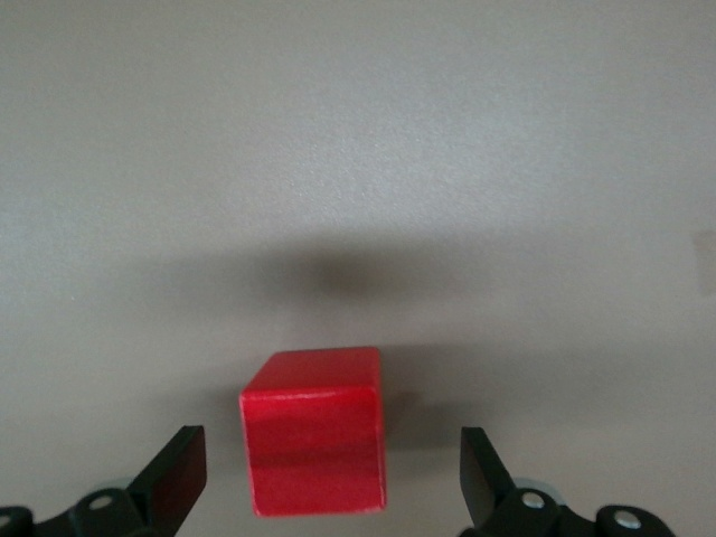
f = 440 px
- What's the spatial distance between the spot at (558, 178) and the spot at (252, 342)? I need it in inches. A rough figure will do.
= 6
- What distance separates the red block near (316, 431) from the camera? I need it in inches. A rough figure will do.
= 6
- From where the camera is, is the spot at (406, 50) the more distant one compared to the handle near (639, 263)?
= no handle in this image
